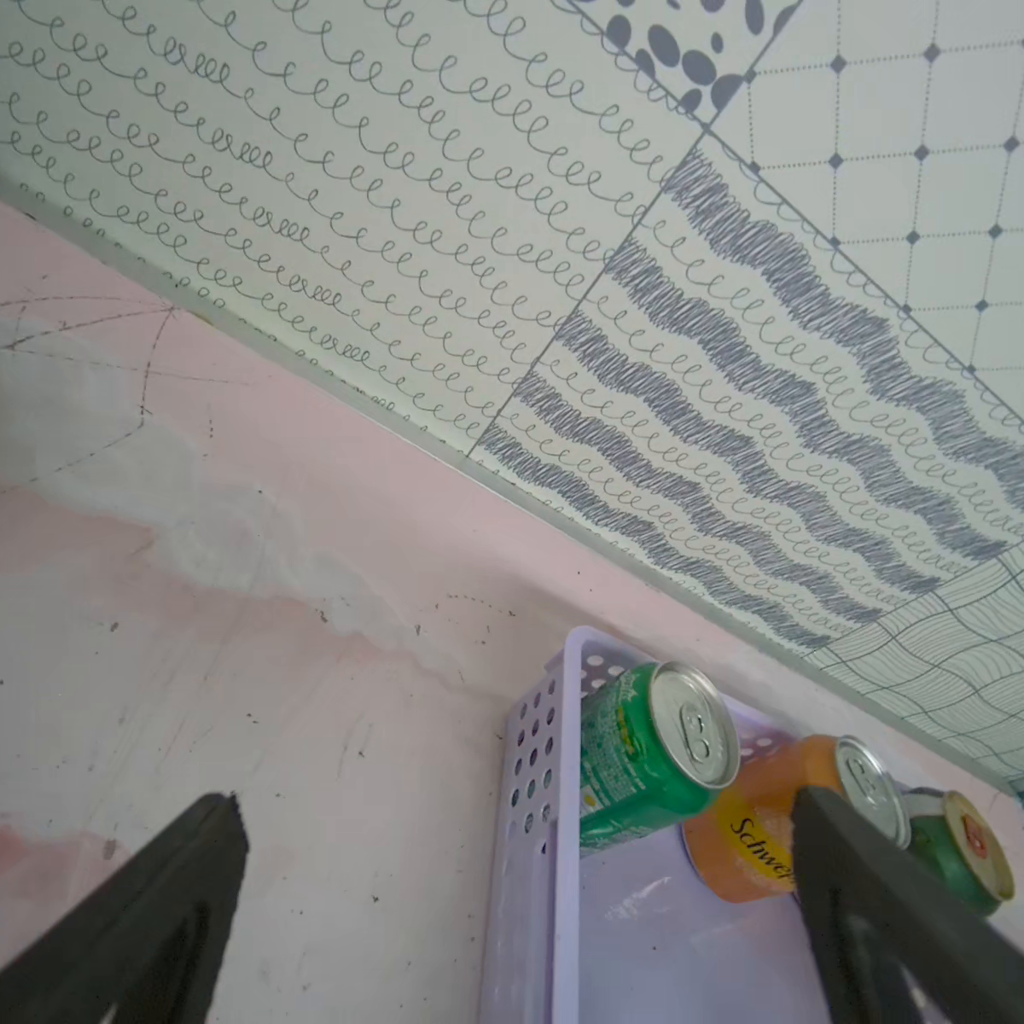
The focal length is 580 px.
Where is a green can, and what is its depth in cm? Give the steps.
Position in the image: (648, 762)
Endpoints: (580, 755), (741, 756)
Size in pixels = √((741 - 580)² + (756 - 755)²) = 161 px
Actual size ≈ 7.4 cm
Distance from the camera = focal length × actual size / size in pixels = 580 × 7.4 / 161 = 26.7 cm
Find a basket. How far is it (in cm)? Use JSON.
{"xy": [532, 779], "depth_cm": 28.9}
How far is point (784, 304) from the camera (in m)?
0.377
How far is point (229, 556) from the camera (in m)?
0.309
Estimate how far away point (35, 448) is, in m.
0.285
